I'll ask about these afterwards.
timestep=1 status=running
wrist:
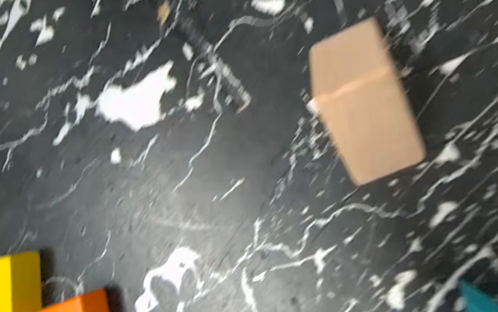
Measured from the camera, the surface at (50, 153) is 228 mm away.
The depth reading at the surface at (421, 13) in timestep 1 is 156 mm.
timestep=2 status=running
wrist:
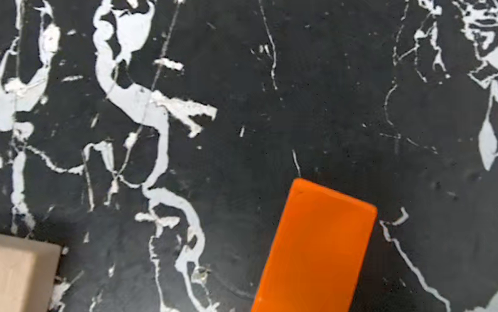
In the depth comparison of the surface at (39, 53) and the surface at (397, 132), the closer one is the surface at (397, 132).
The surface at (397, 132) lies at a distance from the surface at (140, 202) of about 95 mm.
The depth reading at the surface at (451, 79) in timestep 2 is 143 mm.
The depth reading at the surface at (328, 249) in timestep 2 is 136 mm.
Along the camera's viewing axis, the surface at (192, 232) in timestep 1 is 193 mm out.
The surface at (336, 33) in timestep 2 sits 153 mm from the camera.
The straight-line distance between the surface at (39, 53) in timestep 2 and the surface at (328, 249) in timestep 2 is 128 mm.
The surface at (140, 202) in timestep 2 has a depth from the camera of 165 mm.
